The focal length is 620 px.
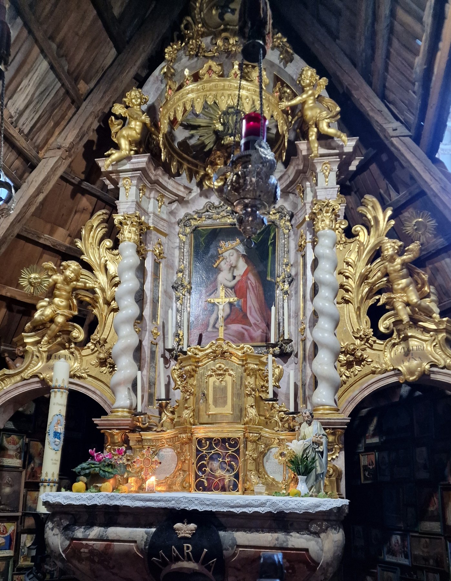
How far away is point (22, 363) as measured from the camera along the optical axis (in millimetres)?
7359

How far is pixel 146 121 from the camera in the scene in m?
7.46

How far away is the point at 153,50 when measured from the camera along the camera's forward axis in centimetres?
819

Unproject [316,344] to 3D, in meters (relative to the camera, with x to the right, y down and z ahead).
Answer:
(0.97, 0.57, 6.57)

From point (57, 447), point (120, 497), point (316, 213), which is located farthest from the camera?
point (316, 213)

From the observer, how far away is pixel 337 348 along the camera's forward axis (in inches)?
252

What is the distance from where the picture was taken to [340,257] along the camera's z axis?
23.4 feet

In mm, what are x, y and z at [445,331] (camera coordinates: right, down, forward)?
(2323, 438, 6543)

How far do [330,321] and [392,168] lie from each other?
229cm

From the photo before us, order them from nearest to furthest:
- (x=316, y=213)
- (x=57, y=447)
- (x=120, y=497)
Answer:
(x=120, y=497) → (x=57, y=447) → (x=316, y=213)

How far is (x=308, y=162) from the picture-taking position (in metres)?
7.32

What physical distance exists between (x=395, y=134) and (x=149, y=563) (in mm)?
5166

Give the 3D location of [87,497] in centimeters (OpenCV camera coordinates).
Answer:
(-111, 166, 497)

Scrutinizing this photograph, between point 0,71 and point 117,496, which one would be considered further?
point 0,71

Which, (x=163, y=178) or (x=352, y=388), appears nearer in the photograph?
(x=352, y=388)

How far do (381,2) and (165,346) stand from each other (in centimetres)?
445

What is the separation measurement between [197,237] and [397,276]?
2.55 meters

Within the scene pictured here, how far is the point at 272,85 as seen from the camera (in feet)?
25.7

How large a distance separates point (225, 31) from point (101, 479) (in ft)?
18.3

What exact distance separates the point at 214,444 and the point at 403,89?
14.8 feet

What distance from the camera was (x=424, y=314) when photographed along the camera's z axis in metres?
6.71

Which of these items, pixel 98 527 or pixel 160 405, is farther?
pixel 160 405

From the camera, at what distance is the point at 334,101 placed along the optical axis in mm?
7562
